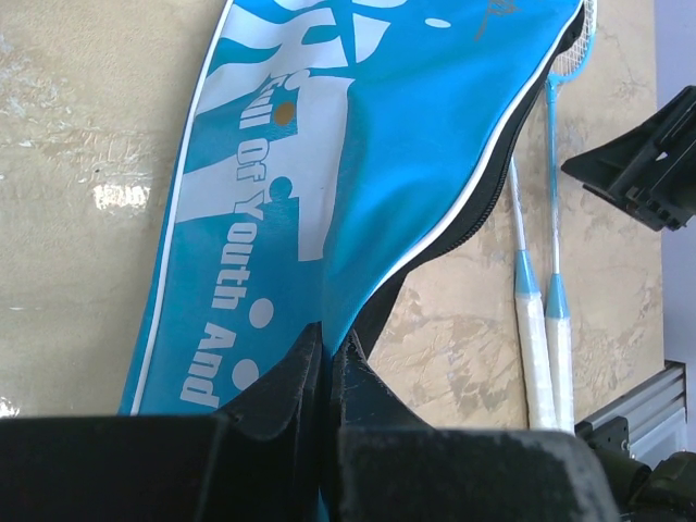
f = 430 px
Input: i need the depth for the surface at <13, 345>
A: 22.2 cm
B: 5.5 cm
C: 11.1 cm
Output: A
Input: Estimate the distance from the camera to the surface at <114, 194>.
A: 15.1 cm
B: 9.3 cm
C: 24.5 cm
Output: C
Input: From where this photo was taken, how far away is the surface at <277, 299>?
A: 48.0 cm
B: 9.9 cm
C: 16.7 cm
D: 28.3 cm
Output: C
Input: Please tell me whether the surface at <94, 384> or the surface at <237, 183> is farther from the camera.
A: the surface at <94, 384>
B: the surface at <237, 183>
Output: A
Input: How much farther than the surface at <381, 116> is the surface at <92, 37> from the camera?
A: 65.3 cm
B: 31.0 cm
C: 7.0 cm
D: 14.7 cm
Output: C
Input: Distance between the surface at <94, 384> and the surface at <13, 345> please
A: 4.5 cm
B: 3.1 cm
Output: A
